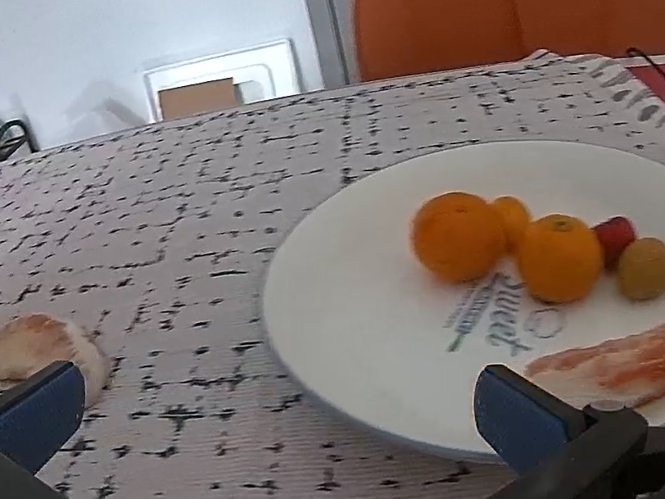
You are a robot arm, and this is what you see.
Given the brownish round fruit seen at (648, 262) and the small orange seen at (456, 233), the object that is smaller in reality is the brownish round fruit.
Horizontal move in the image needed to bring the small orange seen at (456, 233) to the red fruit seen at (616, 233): right.
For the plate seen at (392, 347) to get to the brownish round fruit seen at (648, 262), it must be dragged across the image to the right.
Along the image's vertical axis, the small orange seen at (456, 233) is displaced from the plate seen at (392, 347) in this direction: up.
